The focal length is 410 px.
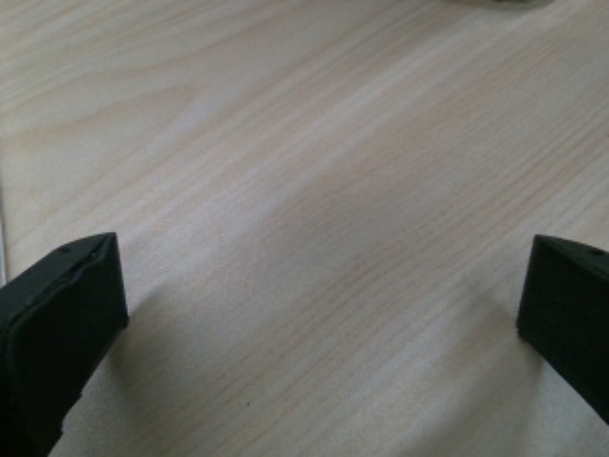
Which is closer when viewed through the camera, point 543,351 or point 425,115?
point 543,351

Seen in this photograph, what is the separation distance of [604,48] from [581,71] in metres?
0.015

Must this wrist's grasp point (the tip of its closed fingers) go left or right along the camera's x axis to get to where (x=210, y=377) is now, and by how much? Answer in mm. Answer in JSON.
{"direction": "left", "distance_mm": 26}

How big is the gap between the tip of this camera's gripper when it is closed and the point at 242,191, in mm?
28

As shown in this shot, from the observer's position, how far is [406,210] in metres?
0.115

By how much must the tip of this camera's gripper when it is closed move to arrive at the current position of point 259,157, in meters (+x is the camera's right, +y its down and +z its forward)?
(-0.017, -0.029, 0.008)

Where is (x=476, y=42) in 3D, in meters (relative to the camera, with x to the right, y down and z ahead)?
(0.059, -0.064, 0.145)

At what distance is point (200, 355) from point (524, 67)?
135 mm

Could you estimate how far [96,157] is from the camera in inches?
4.73

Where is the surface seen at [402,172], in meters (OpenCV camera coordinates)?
(0.028, -0.016, 0.120)

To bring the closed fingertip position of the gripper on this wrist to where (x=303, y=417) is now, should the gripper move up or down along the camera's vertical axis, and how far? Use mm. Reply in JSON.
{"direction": "down", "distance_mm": 35}

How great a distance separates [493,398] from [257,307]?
58mm

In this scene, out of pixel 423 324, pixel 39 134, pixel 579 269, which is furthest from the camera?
pixel 39 134

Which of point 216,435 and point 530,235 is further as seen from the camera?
point 530,235

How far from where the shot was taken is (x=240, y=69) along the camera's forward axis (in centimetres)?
13.7

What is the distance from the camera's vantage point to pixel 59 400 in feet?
0.206

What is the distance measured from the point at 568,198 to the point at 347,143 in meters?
0.063

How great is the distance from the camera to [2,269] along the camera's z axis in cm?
10.3

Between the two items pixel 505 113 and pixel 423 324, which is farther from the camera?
pixel 505 113

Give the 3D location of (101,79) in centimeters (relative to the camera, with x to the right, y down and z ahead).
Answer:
(-6.7, -5.0, 13.3)

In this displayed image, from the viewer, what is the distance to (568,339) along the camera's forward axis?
78 millimetres

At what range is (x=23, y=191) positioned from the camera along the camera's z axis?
0.376 feet

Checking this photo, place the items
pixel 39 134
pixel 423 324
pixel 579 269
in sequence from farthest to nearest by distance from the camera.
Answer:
pixel 39 134, pixel 423 324, pixel 579 269

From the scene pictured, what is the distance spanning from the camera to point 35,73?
13.4 cm

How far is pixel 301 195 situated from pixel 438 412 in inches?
2.49

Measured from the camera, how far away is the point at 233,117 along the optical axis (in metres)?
0.128

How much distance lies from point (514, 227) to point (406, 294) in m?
0.036
